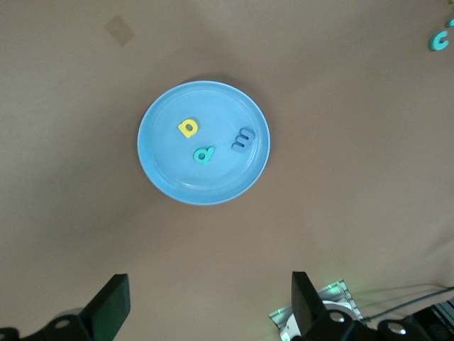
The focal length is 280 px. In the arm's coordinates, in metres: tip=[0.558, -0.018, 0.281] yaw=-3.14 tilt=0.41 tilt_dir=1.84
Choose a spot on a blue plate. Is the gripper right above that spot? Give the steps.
Blue plate: at (203, 136)
Spot straight below the gripper: (199, 127)
Gap right in the picture ≈ 0.006 m
Gap up in the picture ≈ -0.015 m
Picture right, in the arm's axes = (cos(yaw), sin(yaw)) = (cos(-3.14), sin(-3.14)) = (-1.000, -0.002)
Picture up, in the arm's axes = (-sin(yaw), cos(yaw)) = (0.002, -1.000)
Move = gap right · picture right + gap up · picture up = 0.006 · (-1.000, -0.002) + (-0.015) · (0.002, -1.000) = (-0.006, 0.015) m
New position = tip + move = (0.558, -0.018) + (-0.006, 0.015) = (0.552, -0.003) m
Distance to move = √((-0.006)² + 0.015²) = 0.016 m
Lined up (within 0.02 m)? 0.016 < 0.02, so yes
